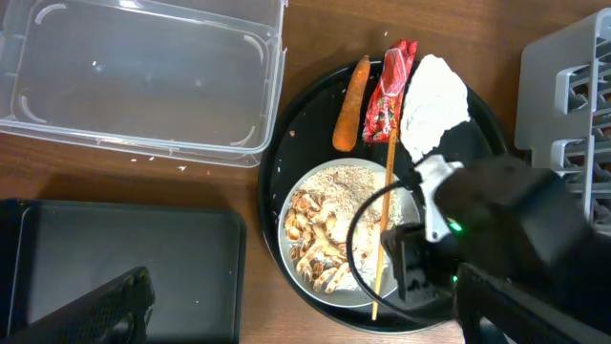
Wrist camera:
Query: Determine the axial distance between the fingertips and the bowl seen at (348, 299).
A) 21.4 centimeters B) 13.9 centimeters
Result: A
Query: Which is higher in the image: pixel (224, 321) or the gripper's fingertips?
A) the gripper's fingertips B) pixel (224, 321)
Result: A
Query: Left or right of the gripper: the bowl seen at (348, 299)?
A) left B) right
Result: B
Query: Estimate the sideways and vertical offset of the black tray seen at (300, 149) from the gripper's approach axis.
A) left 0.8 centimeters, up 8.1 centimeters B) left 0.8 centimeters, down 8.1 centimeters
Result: B
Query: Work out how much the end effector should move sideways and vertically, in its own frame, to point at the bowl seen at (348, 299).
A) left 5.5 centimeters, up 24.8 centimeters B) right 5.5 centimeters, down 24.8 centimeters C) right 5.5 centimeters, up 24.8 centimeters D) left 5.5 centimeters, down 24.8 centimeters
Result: B
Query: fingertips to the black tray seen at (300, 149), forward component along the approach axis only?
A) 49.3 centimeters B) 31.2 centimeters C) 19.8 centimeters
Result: B
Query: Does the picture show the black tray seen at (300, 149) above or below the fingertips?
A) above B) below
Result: A
